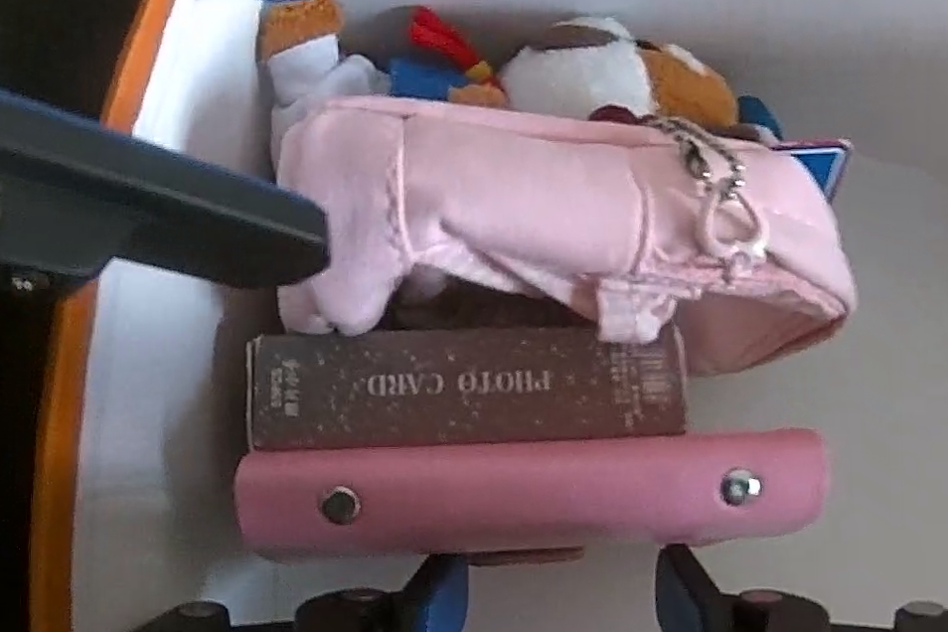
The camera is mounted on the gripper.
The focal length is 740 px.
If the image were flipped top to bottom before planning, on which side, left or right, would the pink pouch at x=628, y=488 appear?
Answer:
Right.
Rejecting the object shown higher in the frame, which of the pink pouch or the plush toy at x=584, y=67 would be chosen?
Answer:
The pink pouch.
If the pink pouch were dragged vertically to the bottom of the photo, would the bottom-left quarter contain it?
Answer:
No.
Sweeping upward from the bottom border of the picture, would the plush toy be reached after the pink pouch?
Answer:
Yes.
